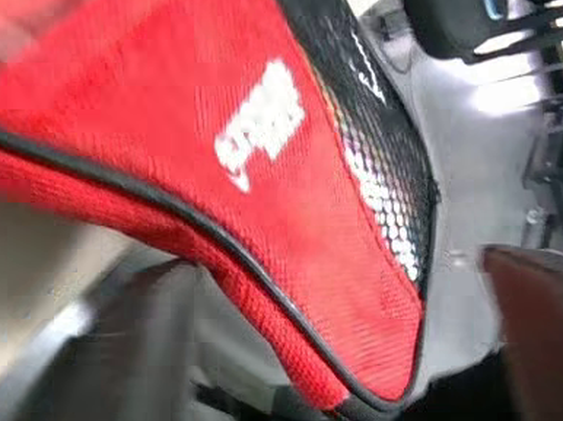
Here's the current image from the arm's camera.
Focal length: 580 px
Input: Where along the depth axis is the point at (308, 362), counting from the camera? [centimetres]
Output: 12.3 centimetres.
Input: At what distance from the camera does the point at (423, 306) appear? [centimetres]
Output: 17.5 centimetres.
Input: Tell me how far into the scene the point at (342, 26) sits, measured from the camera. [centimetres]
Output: 16.9 centimetres.
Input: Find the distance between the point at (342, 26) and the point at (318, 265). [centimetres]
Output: 7.5 centimetres.
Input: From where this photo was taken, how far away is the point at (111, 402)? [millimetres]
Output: 68 millimetres.
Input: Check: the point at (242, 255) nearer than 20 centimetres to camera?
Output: Yes.
